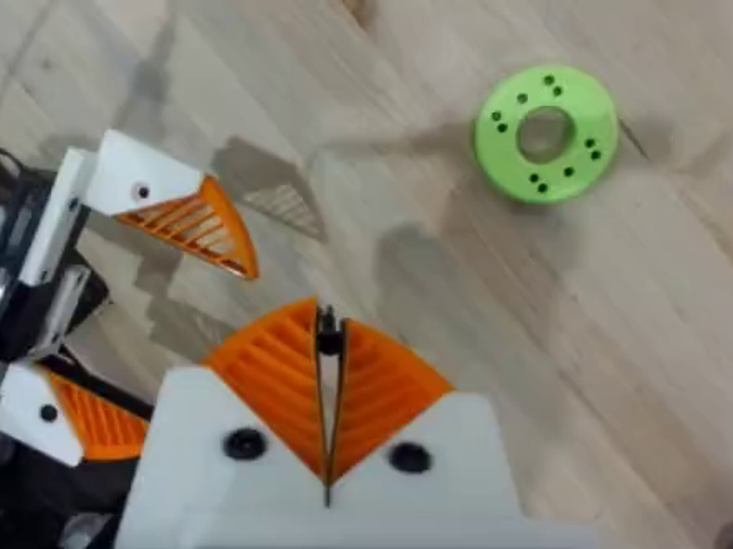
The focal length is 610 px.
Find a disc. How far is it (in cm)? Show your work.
Pixel: (543, 91)
Edge pixels: (475, 134), (618, 134)
Size in pixels = 618 - 475 = 143 px
Physical size: about 8.9 cm
Depth = focal length * physical size / size in pixels = 610 * 8.9 / 143 = 38.0 cm
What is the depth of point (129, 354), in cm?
52.1
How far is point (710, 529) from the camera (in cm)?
45.6
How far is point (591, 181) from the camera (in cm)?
39.8
